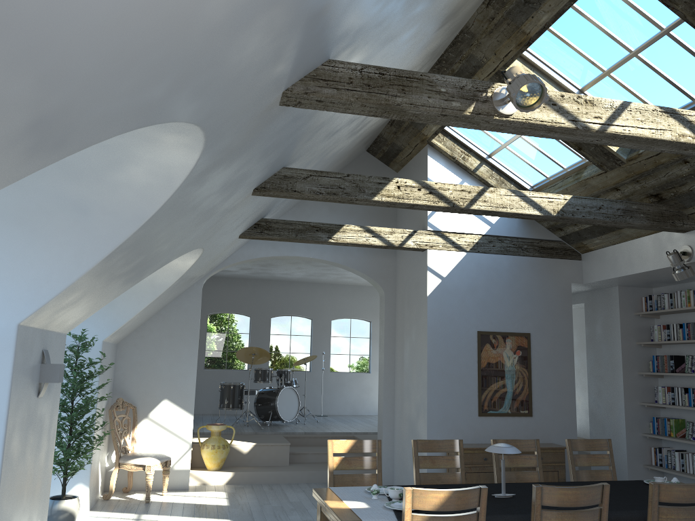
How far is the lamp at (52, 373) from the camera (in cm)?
419.1
